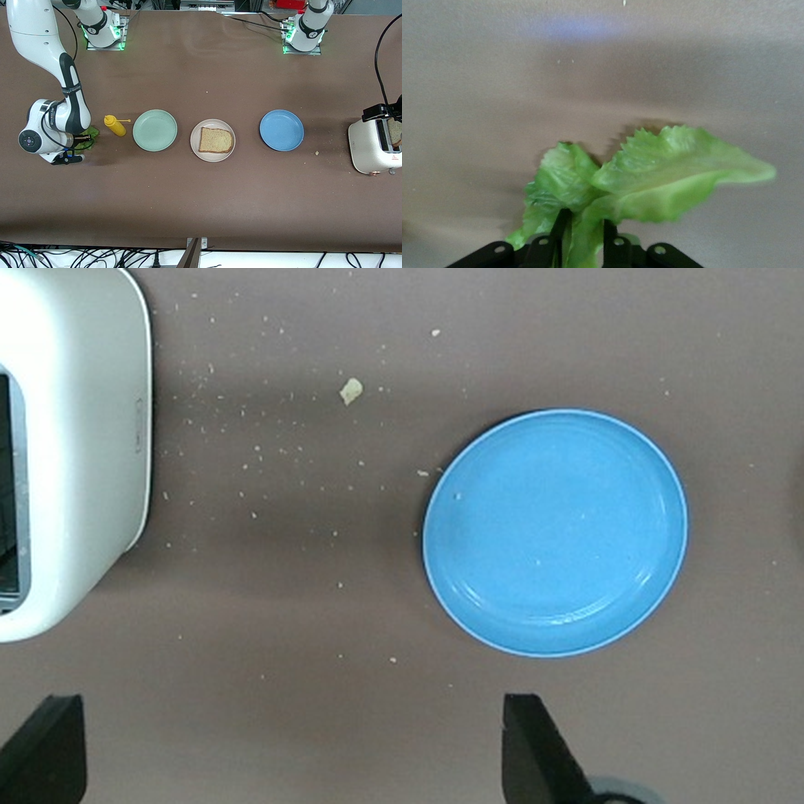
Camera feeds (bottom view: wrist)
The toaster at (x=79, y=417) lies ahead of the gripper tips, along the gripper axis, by 22.8 cm.
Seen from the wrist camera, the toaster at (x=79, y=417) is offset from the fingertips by 13.3 cm left.
